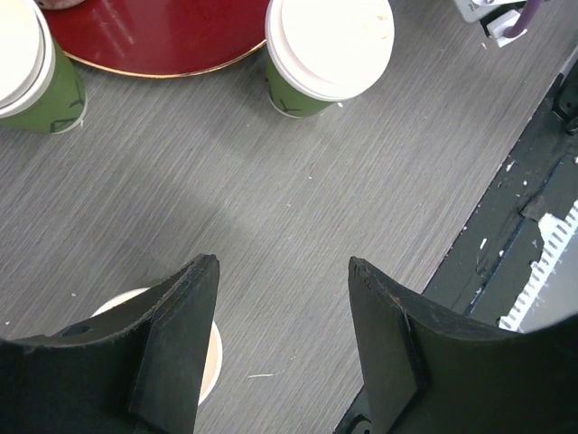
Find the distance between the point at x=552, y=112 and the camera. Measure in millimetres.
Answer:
~413 millimetres.
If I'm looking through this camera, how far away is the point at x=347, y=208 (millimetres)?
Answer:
~362 millimetres.
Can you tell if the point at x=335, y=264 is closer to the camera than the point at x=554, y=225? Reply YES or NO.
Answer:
YES.
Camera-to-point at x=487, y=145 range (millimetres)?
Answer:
~396 millimetres.
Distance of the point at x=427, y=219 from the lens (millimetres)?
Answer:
~382 millimetres.
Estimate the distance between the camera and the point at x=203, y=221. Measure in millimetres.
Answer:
~332 millimetres.
